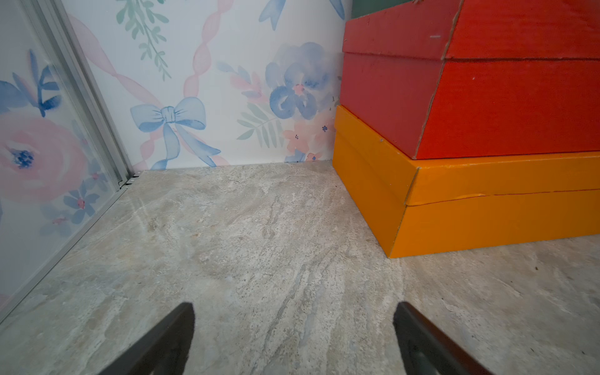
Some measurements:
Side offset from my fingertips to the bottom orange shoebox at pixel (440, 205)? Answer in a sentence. The lateral move that lines the hand up with the bottom orange shoebox at pixel (440, 205) is 14.9 cm right.
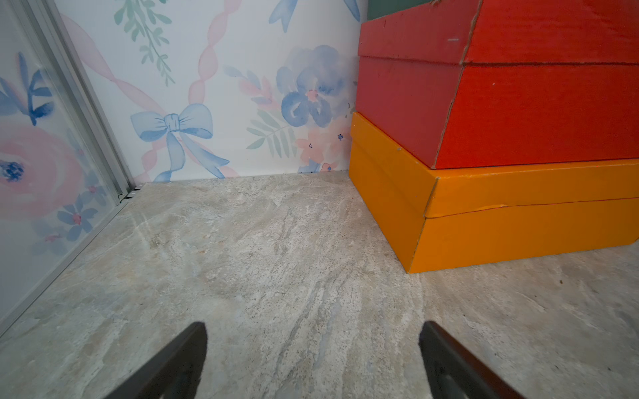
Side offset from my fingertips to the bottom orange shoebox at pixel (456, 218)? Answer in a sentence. The lateral move that lines the hand up with the bottom orange shoebox at pixel (456, 218) is 13.7 cm right.
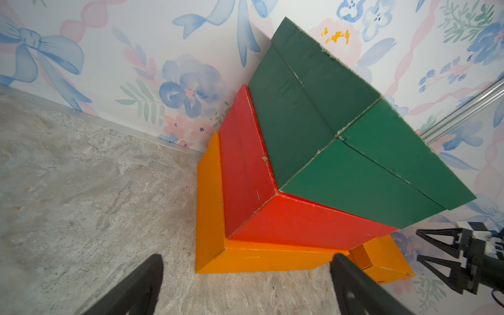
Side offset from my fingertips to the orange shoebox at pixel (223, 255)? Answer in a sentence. The lateral move that lines the hand up with the orange shoebox at pixel (223, 255) is 3.7 cm left.
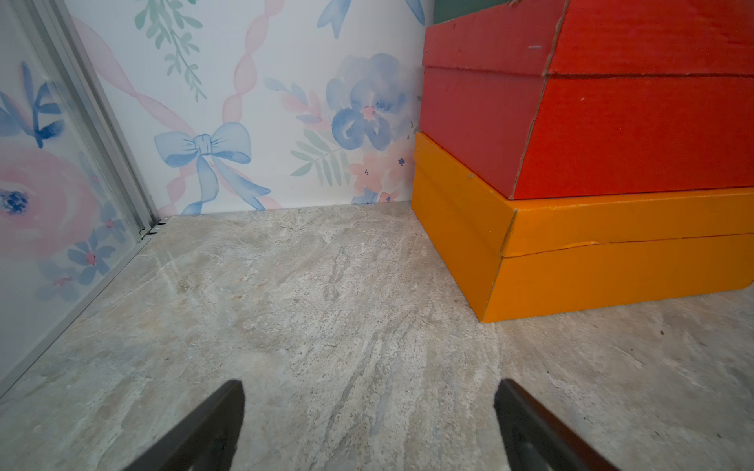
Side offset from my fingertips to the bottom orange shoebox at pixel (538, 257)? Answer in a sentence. The lateral move that lines the hand up with the bottom orange shoebox at pixel (538, 257) is 13.7 cm right.
